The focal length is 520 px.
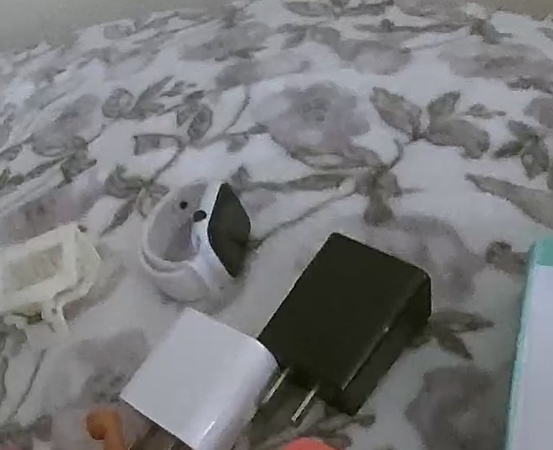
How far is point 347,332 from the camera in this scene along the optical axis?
0.165 metres

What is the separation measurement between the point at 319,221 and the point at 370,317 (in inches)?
3.06

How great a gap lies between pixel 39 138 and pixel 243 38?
0.176 m

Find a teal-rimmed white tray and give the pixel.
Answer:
(522, 385)

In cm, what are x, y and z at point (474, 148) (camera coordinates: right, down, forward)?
(9.8, -4.4, 25.3)

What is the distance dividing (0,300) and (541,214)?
10.02 inches

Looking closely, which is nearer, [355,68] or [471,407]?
[471,407]

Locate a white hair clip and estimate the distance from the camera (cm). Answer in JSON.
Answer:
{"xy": [41, 279], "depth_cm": 22.7}

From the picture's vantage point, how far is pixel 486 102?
0.925ft

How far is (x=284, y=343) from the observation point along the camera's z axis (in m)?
0.169

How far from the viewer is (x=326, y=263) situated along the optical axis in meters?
0.184

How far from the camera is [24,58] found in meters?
0.567

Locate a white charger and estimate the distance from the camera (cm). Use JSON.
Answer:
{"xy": [201, 393], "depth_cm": 16.1}

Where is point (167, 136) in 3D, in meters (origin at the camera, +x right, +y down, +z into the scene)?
(-0.068, -0.059, 0.324)

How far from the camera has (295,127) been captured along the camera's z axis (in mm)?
294

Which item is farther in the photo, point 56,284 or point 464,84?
point 464,84

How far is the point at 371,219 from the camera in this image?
0.755 feet

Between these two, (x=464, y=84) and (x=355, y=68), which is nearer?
(x=464, y=84)

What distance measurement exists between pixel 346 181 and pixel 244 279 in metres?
0.070

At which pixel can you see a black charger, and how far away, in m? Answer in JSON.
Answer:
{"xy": [349, 322], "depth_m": 0.167}

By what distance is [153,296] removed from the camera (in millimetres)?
231

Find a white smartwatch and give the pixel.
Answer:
(197,250)
